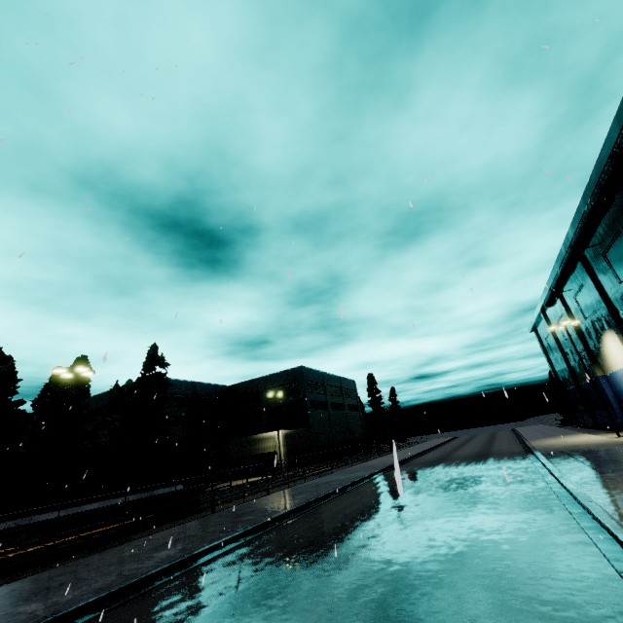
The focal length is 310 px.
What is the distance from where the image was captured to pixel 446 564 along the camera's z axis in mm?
7277

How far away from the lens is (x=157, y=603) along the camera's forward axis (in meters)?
7.59

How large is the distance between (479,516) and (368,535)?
382cm

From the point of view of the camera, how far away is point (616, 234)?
21.1 metres

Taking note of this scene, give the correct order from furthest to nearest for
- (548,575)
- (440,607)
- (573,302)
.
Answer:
(573,302) > (548,575) > (440,607)

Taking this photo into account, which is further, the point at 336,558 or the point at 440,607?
the point at 336,558

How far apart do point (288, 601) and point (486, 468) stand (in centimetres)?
1854

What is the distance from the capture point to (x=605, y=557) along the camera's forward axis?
20.8 ft

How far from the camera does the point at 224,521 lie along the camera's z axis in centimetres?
1488

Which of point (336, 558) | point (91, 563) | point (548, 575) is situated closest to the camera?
point (548, 575)

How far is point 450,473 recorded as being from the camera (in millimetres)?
20594

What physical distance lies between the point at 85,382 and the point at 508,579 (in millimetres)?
40485

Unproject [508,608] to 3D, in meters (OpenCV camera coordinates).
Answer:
(3.31, 4.99, 5.23)

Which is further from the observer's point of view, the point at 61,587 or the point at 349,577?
the point at 61,587

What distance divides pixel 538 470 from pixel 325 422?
132 ft

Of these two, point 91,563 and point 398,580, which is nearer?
point 398,580

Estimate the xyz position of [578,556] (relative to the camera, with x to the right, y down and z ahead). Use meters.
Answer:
(5.72, 5.24, 6.67)

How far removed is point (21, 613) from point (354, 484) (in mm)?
17941

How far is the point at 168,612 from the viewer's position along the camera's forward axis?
698cm

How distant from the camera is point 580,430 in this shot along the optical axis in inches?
1480

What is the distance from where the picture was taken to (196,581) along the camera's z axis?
8.58m

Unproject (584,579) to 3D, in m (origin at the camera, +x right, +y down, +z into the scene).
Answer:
(5.04, 4.95, 5.75)

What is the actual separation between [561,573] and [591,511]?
3.59 metres
